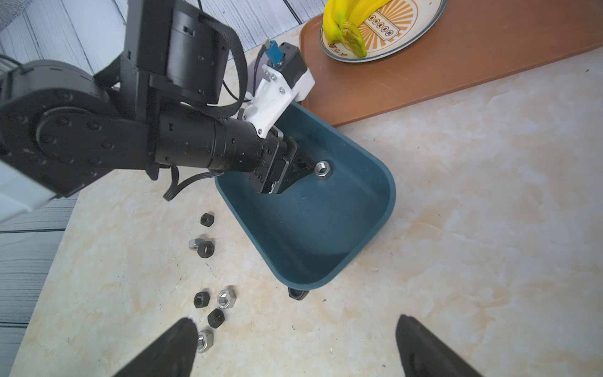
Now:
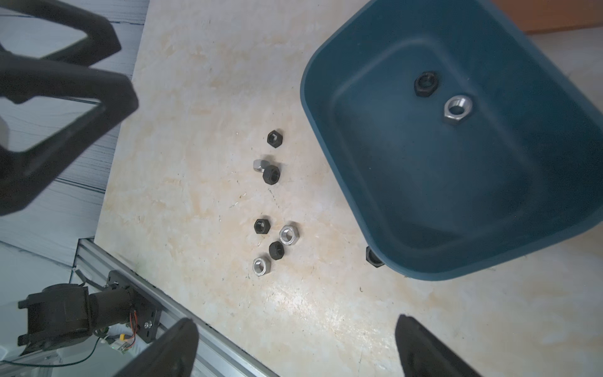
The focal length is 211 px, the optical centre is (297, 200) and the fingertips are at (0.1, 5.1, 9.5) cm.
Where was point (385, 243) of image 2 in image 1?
[296, 275]
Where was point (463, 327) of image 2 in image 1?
[373, 328]
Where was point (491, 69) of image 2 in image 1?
[327, 144]
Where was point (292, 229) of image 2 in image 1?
[228, 291]
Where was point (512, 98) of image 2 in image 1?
[343, 156]
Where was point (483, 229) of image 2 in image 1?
[361, 242]
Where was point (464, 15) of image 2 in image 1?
[305, 120]
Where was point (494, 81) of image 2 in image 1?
[334, 150]
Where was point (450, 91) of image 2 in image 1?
[317, 160]
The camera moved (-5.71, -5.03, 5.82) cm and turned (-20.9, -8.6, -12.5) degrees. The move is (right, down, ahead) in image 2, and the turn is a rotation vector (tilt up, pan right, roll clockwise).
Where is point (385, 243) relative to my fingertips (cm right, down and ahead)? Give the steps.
Same point in image 1: (296, 275)
Lens distortion: small
Without the rotation = (296, 275) rotated by (20.9, 8.6, 12.5) degrees = (320, 197)
Parallax in x = 320 - 385 = -65 px
Pixels from centre = 320 - 297 = 23 px
Depth = (focal length * move right - pixels from centre * move ahead) / parallax = (211 * (-5.71) - 23 * 5.82) / (-65) = (-1204.81 - 133.86) / (-65) = -1338.67 / (-65) = 20.6 cm
Right of the camera ≈ 8.6 cm
Down from the camera ≈ 3.9 cm
From the fingertips = (right, down, depth) - fingertips = (8.6, 3.9, 20.6) - (0.1, 5.1, 9.5) = (8.5, -1.2, 11.1) cm
Between the fingers? no
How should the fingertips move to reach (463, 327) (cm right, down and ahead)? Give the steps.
Same point in image 1: (373, 328)
Lens distortion: small
Without the rotation = (373, 328) rotated by (20.9, 8.6, 12.5) degrees = (377, 257)
Parallax in x = 377 - 463 = -86 px
Pixels from centre = 377 - 297 = 80 px
Depth = (focal length * move right - pixels from centre * move ahead) / parallax = (211 * (-5.71) - 80 * 5.82) / (-86) = (-1204.81 - 465.6) / (-86) = -1670.41 / (-86) = 19.4 cm
Right of the camera ≈ 15.3 cm
Down from the camera ≈ 10.9 cm
From the fingertips = (right, down, depth) - fingertips = (15.3, 10.9, 19.4) - (0.1, 5.1, 9.5) = (15.2, 5.8, 9.9) cm
Between the fingers? no
